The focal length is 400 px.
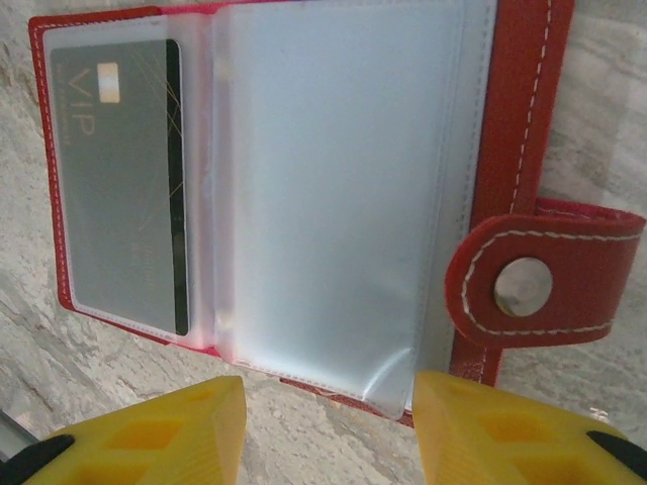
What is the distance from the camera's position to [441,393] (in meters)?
0.078

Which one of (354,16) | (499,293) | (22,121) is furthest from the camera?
(22,121)

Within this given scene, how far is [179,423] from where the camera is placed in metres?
0.070

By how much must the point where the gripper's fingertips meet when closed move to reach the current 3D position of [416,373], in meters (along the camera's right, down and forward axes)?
(0.021, -0.004, 0.002)

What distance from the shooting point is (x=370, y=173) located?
92 mm

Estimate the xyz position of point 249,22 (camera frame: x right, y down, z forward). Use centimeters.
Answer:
(-1.8, -5.3, 9.4)

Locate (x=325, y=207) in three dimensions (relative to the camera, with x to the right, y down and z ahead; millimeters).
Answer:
(0, -9, 98)

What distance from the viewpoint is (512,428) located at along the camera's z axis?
0.072 meters

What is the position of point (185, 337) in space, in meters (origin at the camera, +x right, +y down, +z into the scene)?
(-0.044, 0.030, 0.125)

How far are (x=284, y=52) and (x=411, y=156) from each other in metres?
0.038

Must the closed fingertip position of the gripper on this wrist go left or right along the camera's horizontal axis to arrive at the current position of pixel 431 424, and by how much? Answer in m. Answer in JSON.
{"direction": "right", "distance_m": 0.021}

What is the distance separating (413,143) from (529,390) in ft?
0.210

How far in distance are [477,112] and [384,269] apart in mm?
40

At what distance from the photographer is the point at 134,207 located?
120 mm

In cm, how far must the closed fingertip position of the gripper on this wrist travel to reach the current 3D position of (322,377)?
1.3

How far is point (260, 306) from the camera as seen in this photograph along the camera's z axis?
113 mm

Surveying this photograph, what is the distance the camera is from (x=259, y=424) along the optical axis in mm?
134

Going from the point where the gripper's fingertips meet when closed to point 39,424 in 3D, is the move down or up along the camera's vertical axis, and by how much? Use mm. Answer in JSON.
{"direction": "down", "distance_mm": 59}

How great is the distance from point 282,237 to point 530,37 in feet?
0.229

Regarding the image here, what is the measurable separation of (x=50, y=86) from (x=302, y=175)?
95mm

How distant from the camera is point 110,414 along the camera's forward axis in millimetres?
72

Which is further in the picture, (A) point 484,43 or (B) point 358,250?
(B) point 358,250

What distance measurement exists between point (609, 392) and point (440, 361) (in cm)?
3.6

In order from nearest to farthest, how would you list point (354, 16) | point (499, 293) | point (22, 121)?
point (499, 293) → point (354, 16) → point (22, 121)

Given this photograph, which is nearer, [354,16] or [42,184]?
[354,16]

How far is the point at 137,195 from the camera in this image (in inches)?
4.67

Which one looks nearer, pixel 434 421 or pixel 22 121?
pixel 434 421
